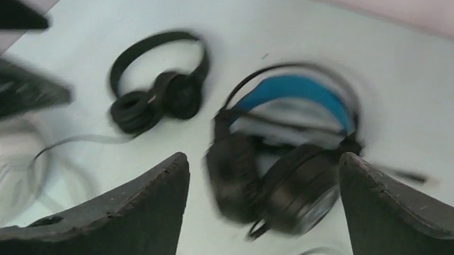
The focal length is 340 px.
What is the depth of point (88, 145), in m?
0.485
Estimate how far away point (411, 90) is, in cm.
45.3
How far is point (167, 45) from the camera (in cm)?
55.5
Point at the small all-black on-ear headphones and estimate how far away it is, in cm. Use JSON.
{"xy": [172, 99], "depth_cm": 43.9}
